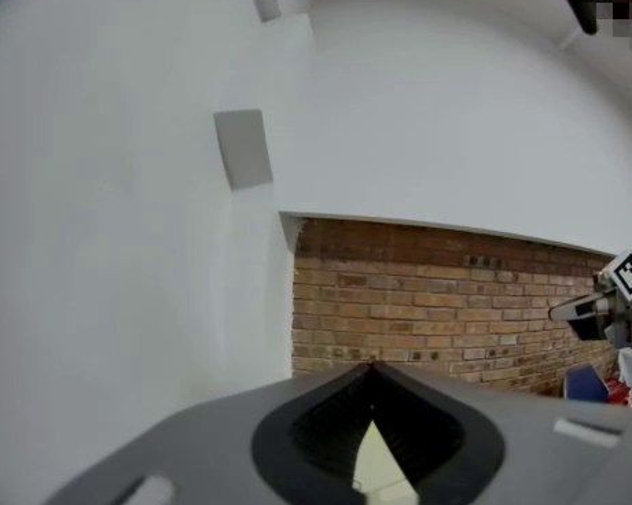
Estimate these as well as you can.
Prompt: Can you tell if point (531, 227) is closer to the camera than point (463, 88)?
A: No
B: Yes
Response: B

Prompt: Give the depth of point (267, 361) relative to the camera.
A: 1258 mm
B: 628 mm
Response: B

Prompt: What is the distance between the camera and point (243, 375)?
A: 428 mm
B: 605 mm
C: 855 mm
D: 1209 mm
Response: B

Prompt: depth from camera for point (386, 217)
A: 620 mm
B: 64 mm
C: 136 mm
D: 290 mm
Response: A

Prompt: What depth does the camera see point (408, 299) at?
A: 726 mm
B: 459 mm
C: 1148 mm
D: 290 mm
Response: A

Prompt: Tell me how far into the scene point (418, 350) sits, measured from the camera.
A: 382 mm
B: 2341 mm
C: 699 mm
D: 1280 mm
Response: C

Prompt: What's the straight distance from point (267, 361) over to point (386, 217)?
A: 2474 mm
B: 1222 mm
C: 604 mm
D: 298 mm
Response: C

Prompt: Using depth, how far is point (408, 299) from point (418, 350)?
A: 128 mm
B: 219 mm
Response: B

